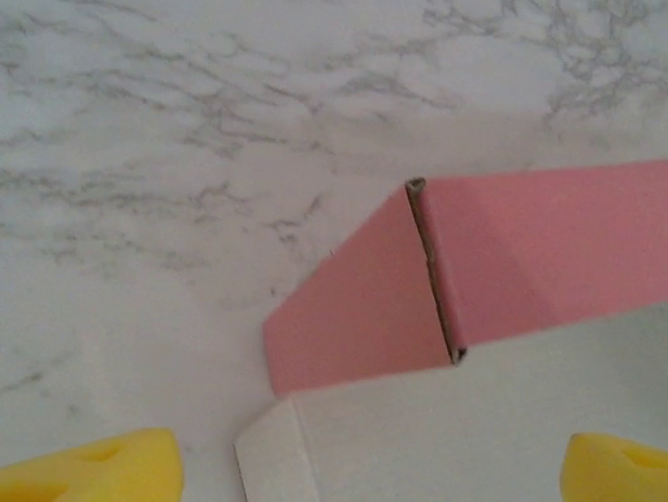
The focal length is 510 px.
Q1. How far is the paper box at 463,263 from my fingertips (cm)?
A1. Approximately 4 cm.

